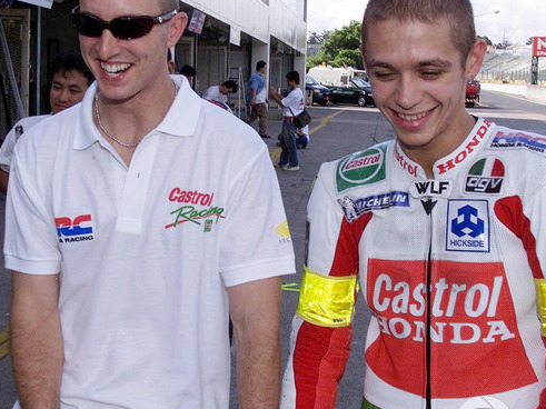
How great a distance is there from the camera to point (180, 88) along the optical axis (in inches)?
86.5

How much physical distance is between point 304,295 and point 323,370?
20 cm

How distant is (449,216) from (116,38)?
98 cm

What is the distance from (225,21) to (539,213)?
23.6m

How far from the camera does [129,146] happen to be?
207 cm

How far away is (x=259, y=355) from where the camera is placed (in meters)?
1.97

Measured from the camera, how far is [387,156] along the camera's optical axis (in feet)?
6.87

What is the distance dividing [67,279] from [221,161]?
50 cm

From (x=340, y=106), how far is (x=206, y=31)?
1897 cm

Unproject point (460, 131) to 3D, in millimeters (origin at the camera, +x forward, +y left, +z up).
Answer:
(1981, -486, 188)

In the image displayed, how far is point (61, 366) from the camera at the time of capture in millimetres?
1998

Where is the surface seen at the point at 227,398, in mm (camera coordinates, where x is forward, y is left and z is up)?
(2076, 122, -518)

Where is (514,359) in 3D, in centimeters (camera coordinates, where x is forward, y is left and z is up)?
(187, -58, -37)

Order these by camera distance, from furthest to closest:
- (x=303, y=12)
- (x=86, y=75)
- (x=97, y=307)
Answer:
1. (x=303, y=12)
2. (x=86, y=75)
3. (x=97, y=307)

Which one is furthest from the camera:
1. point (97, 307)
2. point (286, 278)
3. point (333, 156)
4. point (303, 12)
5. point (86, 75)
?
point (303, 12)

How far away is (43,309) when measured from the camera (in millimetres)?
2021

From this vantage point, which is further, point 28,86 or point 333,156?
point 333,156

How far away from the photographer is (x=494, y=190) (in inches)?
72.9

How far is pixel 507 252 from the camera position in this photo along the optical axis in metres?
1.84

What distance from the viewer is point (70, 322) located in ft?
6.55

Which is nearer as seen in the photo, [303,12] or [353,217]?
[353,217]

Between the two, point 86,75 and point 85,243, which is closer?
point 85,243

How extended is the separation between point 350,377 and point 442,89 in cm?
335
